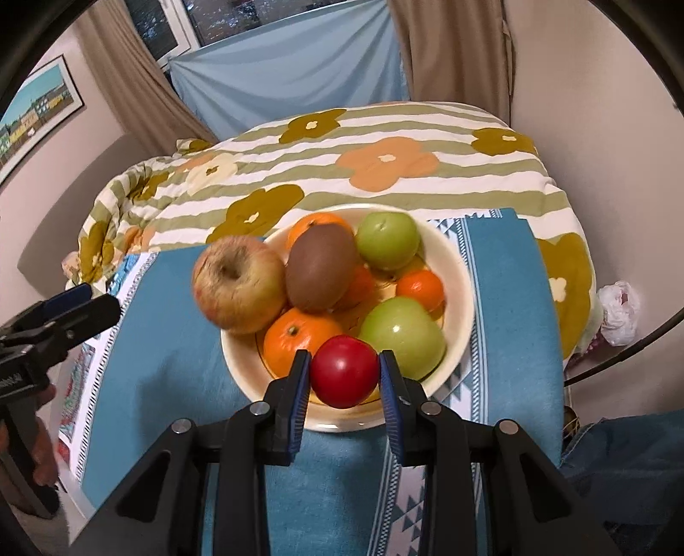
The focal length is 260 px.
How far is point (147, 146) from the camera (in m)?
1.175
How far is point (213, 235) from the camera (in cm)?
67.7
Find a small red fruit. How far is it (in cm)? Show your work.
Location: (345, 365)
Endpoints: (328, 404), (360, 340)
Size in pixels = sqrt((360 - 328)^2 + (404 - 340)^2) = 72 px
Physical size ≈ 3.2 cm
Distance = focal length * physical size / size in pixels = 260 * 3.2 / 72 = 11.6 cm
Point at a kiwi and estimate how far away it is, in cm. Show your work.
Location: (324, 255)
Endpoints: (303, 311), (337, 224)
Size in pixels = sqrt((337 - 303)^2 + (311 - 224)^2) = 93 px
Physical size ≈ 6.2 cm
Distance = focal length * physical size / size in pixels = 260 * 6.2 / 93 = 17.3 cm
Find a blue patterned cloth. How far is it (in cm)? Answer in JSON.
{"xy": [345, 498], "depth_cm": 14.0}
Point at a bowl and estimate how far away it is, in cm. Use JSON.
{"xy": [438, 253], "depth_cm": 20.5}
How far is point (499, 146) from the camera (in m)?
0.590
